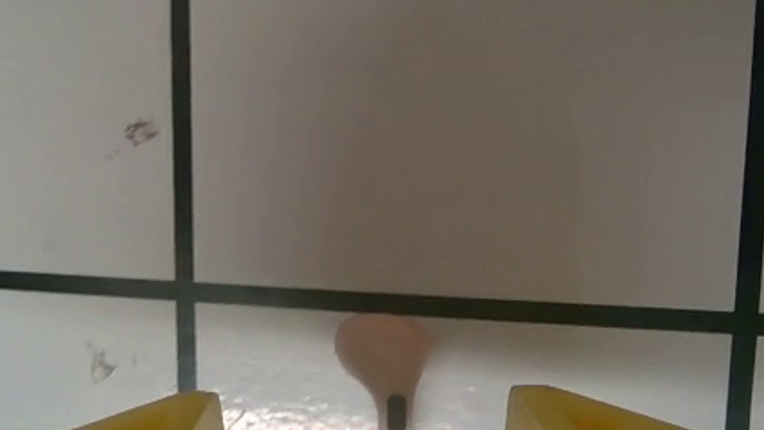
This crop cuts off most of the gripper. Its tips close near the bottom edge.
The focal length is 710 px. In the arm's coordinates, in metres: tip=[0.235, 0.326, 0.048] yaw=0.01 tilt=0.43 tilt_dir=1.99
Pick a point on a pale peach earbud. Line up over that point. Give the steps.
Pale peach earbud: pixel (383, 360)
Where the gripper would land: (394, 348)
Offset right in the picture ≈ -0.002 m
Offset up in the picture ≈ -0.002 m
Picture right, in the arm's axes = (cos(yaw), sin(yaw)) = (cos(0.01), sin(0.01)) = (1.000, 0.010)
Picture up, in the arm's axes = (-sin(yaw), cos(yaw)) = (-0.010, 1.000)
Move = offset right × picture right + offset up × picture up = -0.002 × (1.000, 0.010) + (-0.002) × (-0.010, 1.000) = (-0.002, -0.002) m
Target = tip + move = (0.235, 0.326) + (-0.002, -0.002) = (0.233, 0.324) m
Distance to move = √((-0.002)² + (-0.002)²) = 0.003 m
Lined up already (within 0.02 m)? 0.003 < 0.02, so yes
